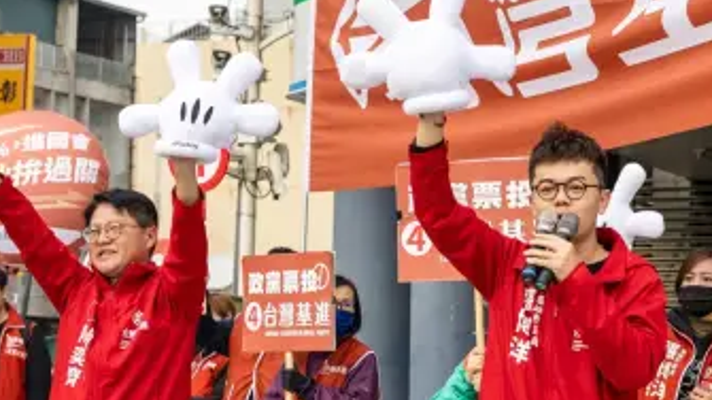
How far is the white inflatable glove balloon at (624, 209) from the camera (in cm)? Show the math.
Edge pixels: (631, 162), (631, 247)
Actual span ≈ 29.6 cm
Apparent span = 247 - 162 = 85 px
Focal length ≈ 1910 px
Distance from the camera = focal length * actual span / apparent span = 1910 * 29.6 / 85 = 665.1 cm
